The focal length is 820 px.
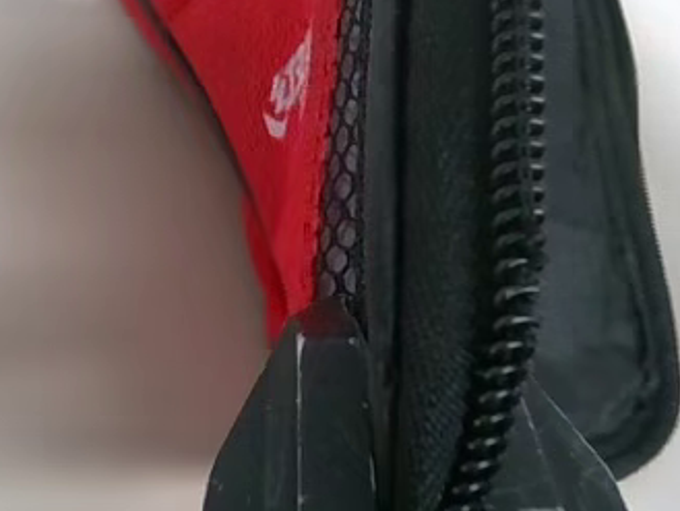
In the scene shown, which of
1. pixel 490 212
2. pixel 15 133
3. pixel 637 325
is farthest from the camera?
pixel 637 325

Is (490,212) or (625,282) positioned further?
(625,282)

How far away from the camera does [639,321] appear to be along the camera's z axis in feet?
0.761

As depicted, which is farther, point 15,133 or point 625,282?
point 625,282

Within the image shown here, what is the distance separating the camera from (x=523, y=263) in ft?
0.194

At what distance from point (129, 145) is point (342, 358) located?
0.119 metres

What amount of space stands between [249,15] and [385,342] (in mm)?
100

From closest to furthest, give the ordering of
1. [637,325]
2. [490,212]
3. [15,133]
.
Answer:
[490,212] → [15,133] → [637,325]

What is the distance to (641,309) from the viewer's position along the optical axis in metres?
0.234

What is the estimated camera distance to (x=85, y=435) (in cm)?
14.8

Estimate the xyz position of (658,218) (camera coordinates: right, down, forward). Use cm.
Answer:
(10.1, -1.2, 26.3)

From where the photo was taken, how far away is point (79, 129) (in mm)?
176

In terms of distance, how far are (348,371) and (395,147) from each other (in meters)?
0.021

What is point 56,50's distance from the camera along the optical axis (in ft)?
0.598

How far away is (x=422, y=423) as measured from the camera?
0.203 feet

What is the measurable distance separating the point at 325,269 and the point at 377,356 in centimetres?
3.2

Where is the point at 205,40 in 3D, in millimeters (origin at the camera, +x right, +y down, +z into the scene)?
(-27, -44, 164)

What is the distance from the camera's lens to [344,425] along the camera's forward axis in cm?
6.8

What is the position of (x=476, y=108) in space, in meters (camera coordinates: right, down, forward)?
(0.010, -0.011, 0.063)

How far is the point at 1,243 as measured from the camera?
15.7 cm
